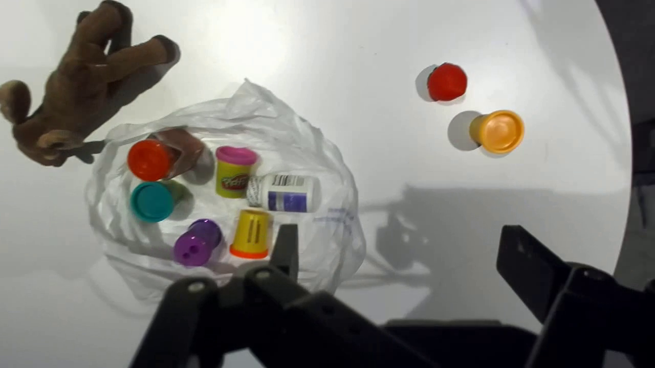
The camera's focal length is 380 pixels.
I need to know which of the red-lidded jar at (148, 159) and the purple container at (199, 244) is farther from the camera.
The purple container.
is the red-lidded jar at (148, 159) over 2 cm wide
Yes.
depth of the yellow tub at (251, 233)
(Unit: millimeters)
477 mm.
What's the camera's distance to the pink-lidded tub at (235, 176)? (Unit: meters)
0.463 m.
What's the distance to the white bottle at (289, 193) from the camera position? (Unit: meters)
0.455 m.
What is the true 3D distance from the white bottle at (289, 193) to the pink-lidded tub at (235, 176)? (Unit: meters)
0.071 m.
